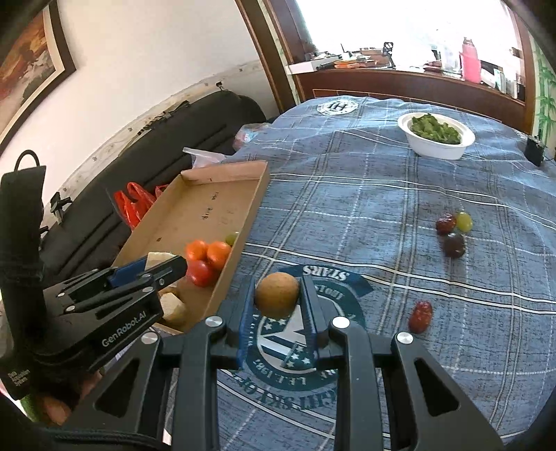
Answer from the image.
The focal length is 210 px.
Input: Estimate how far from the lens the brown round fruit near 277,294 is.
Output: Approximately 0.105 m
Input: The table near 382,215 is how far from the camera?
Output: Approximately 0.243 m
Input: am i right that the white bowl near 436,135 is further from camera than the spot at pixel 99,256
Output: No
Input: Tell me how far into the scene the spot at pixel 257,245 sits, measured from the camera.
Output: Approximately 0.275 m
